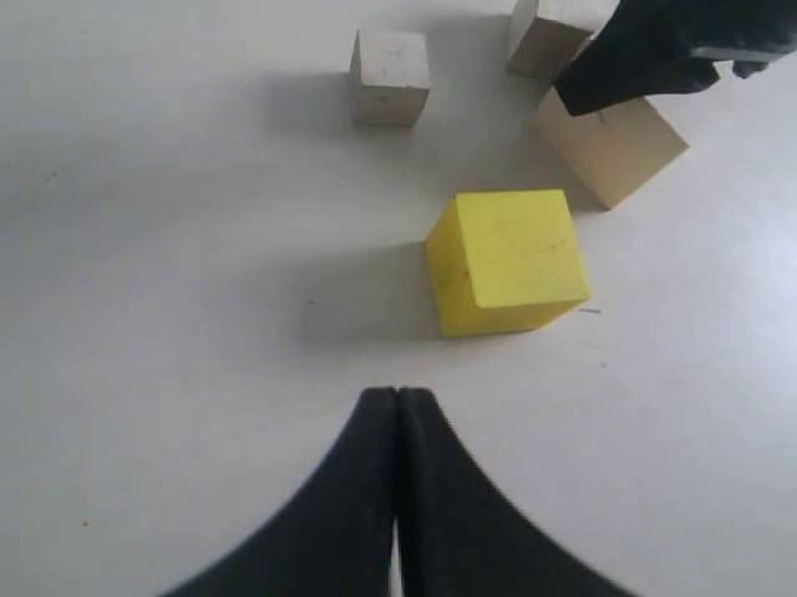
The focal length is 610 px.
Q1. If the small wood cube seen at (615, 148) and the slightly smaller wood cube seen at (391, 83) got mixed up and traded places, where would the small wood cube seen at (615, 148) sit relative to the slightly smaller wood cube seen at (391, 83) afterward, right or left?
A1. left

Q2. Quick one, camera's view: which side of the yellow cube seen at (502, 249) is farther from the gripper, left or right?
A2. right

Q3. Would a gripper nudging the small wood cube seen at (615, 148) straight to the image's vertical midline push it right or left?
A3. left

